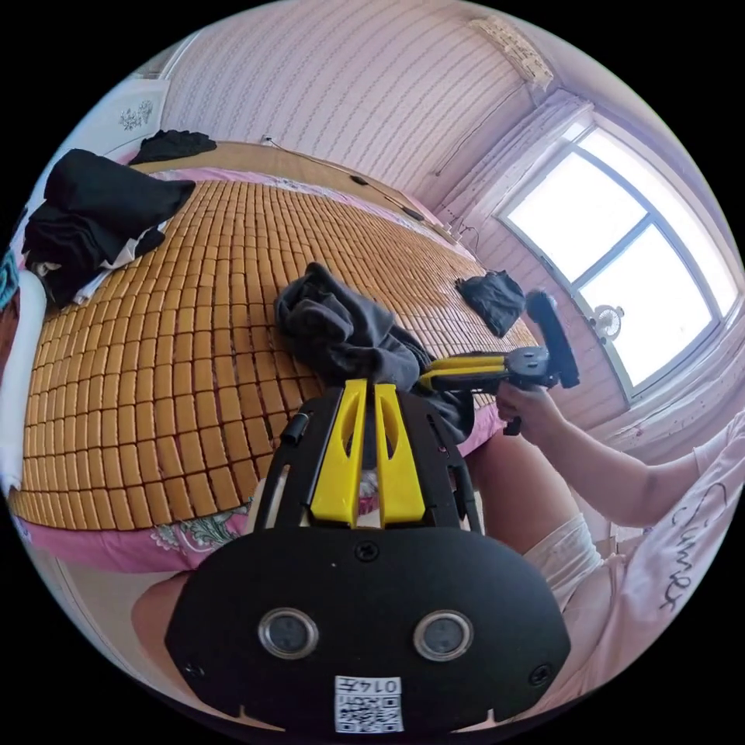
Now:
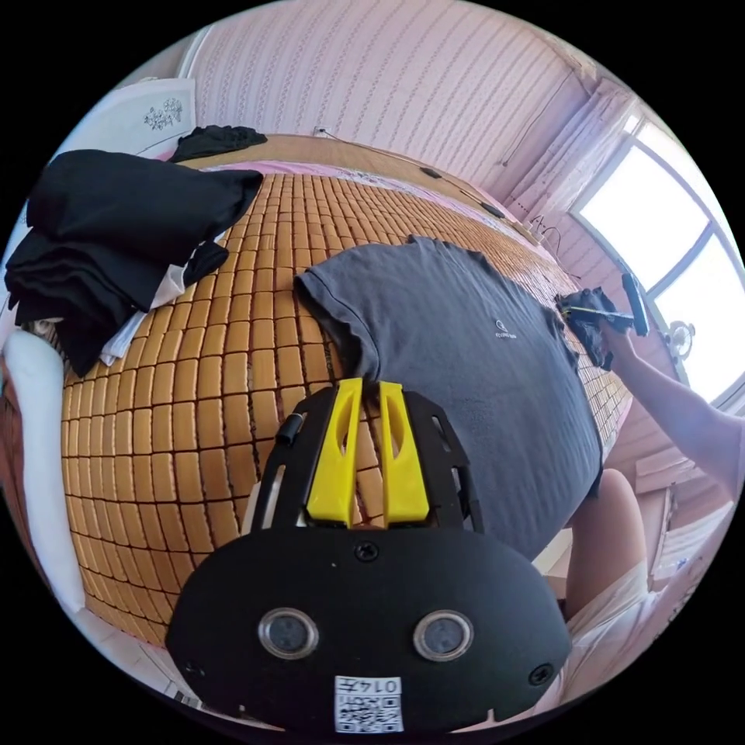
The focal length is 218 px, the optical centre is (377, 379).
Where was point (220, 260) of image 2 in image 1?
[157, 242]
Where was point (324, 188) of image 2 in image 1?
[247, 193]
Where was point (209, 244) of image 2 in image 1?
[154, 230]
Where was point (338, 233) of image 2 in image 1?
[245, 225]
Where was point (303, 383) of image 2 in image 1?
[194, 307]
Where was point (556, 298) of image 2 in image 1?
[457, 281]
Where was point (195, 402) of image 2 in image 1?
[129, 318]
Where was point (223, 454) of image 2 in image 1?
[138, 344]
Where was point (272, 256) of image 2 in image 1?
[194, 240]
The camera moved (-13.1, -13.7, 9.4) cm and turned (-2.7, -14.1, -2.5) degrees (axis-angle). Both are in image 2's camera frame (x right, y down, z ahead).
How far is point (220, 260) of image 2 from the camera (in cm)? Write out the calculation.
Same point in image 1: (157, 242)
Lens distortion: too large to triangulate
Estimated depth: about 23.1 cm
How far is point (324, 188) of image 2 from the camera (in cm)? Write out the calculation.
Same point in image 1: (247, 193)
Lens distortion: too large to triangulate
Estimated depth: about 44.6 cm
